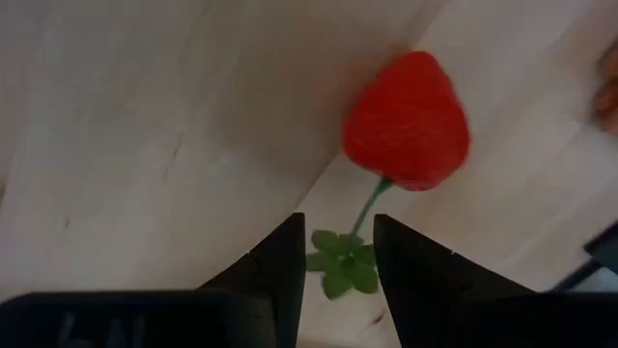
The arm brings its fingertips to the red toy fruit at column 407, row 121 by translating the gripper 1.5 centimetres right, 4.1 centimetres up and 1.4 centimetres back.
